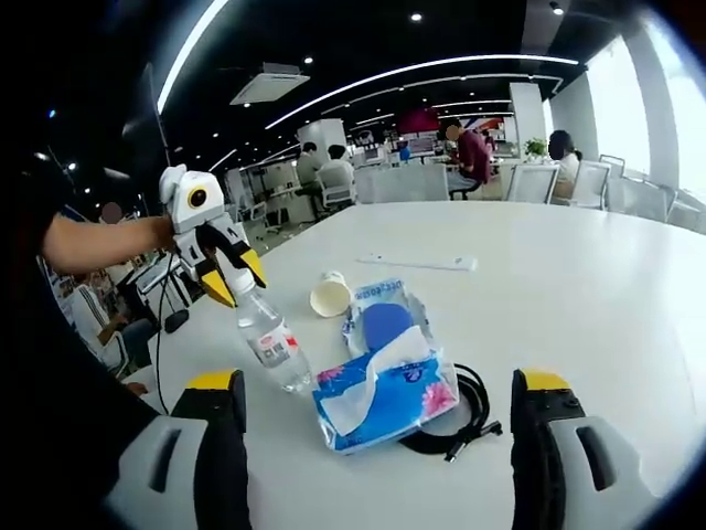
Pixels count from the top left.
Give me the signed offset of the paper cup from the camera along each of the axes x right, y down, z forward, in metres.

(-0.077, 0.052, 0.414)

